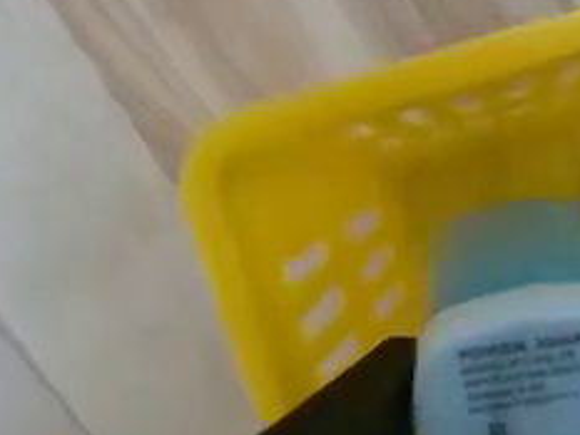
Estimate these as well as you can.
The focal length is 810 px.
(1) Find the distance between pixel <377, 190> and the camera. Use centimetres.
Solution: 14.5
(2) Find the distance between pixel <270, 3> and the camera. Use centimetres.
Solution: 15.1
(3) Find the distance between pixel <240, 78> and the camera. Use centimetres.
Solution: 15.4
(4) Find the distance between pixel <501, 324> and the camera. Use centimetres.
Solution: 8.1
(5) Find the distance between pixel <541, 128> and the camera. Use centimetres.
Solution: 14.0
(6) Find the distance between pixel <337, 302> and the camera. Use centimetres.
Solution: 12.1
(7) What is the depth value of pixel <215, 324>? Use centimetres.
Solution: 16.3
